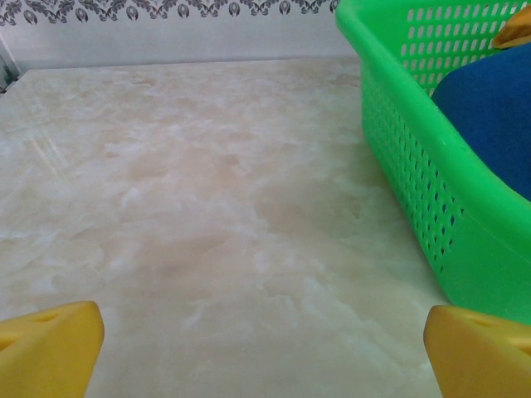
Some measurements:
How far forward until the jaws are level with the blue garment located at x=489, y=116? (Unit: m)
About 0.101 metres
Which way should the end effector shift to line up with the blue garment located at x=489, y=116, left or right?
Right
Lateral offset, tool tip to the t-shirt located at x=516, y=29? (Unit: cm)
Right: 19.1 centimetres
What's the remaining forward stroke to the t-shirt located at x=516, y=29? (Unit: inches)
About 8.2 inches
